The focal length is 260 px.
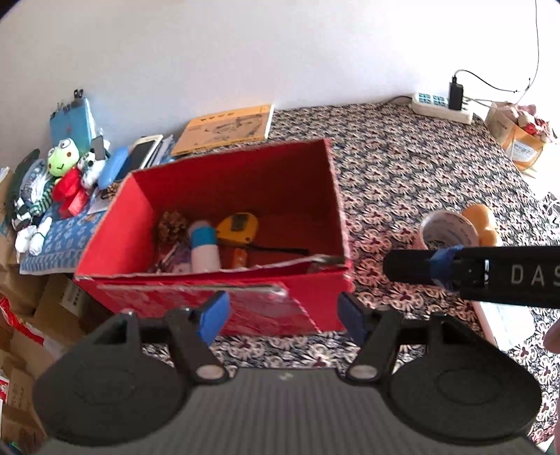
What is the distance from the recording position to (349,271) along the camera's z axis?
18.3cm

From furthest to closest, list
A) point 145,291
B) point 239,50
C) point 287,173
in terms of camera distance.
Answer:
1. point 239,50
2. point 287,173
3. point 145,291

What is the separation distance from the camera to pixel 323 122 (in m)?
0.579

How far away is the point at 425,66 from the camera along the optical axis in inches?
20.57

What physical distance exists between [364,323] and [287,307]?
0.134 meters

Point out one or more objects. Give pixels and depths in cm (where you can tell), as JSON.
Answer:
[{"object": "yellow tape measure", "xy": [237, 225], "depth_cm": 36.9}, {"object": "yellow booklet", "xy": [227, 127], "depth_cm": 61.2}, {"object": "red box", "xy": [196, 297]}, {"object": "desk", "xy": [402, 168], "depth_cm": 43.3}, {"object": "blue band", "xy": [203, 236]}, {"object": "pine cone", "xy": [171, 225], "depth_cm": 36.9}]

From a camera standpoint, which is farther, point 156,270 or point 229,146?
point 229,146

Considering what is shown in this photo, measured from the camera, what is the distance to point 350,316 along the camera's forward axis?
109mm

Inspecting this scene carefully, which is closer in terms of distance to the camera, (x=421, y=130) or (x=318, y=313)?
(x=318, y=313)

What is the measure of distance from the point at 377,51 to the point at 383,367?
0.706 metres

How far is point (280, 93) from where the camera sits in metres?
0.635

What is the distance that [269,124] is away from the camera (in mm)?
601

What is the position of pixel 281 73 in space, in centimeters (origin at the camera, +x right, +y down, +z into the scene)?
(-1.8, -41.7, 58.9)

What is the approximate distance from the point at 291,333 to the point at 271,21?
65.9 centimetres

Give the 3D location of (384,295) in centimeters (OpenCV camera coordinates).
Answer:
(11.5, 7.6, 29.4)

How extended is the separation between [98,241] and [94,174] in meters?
0.448

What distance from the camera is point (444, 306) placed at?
0.267 metres

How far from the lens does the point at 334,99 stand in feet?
2.096
